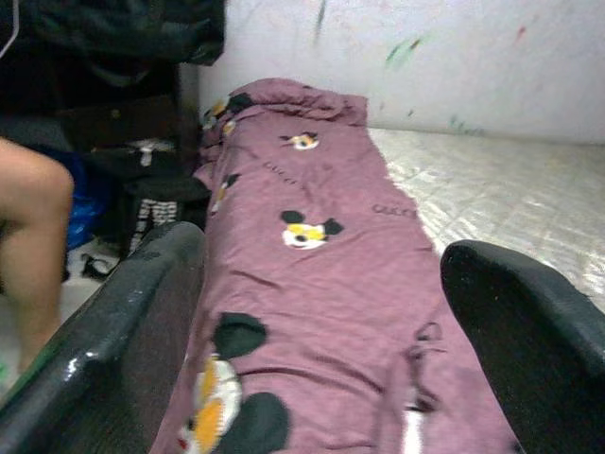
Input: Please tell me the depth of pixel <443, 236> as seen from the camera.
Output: Around 86.1 centimetres.
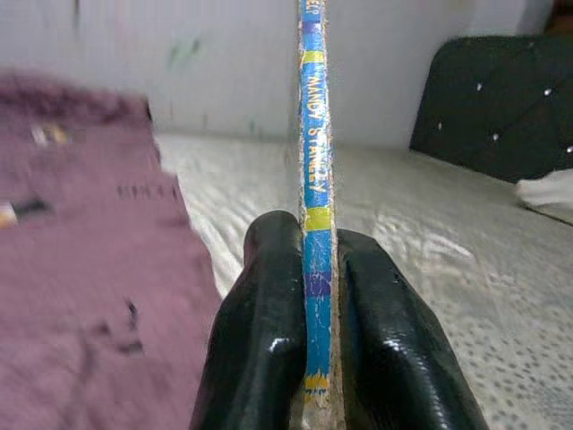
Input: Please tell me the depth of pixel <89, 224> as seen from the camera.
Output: Around 50.0 centimetres.
